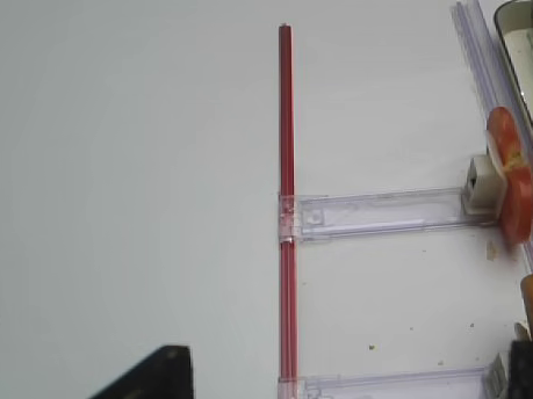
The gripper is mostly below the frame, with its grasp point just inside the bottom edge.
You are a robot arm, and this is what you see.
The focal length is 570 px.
Prompt: distance from fingertips to the red strip @ x=289, y=327? [centimeters] Return JSON.
Response: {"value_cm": 24.4}

